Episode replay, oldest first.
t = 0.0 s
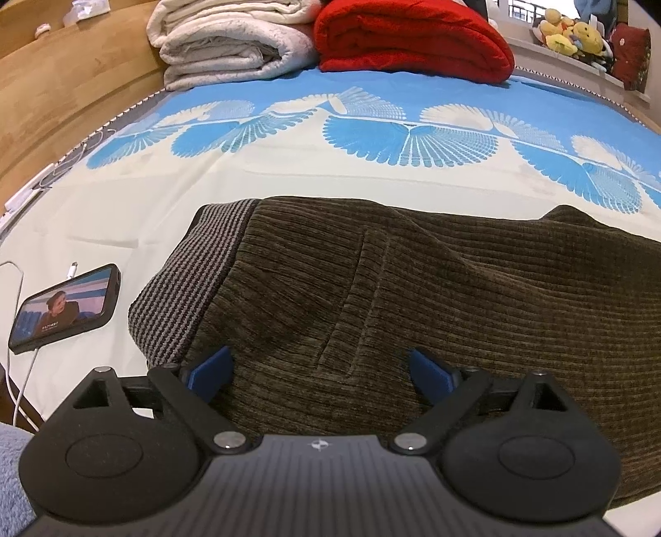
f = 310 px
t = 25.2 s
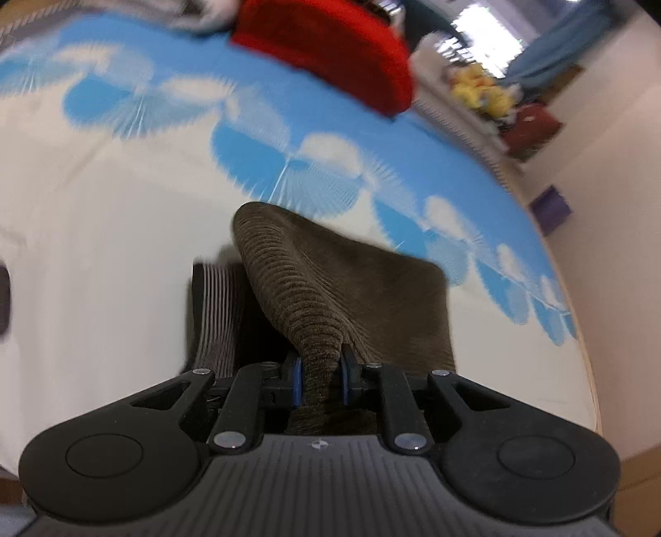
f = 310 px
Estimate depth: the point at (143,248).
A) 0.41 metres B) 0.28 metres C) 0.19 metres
B) 0.28 metres
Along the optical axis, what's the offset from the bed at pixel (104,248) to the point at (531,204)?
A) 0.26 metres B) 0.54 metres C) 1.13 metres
C) 1.13 metres
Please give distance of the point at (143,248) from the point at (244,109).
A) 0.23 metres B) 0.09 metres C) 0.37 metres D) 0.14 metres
C) 0.37 metres
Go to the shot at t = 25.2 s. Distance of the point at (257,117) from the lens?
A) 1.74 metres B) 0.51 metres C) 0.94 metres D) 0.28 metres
B) 0.51 metres
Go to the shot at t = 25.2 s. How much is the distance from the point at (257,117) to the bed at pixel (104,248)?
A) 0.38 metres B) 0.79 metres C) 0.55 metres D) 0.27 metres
A) 0.38 metres
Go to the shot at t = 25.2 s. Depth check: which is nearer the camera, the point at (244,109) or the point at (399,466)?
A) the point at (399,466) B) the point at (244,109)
A) the point at (399,466)
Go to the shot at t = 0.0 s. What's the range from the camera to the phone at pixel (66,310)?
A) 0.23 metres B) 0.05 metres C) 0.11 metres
A) 0.23 metres
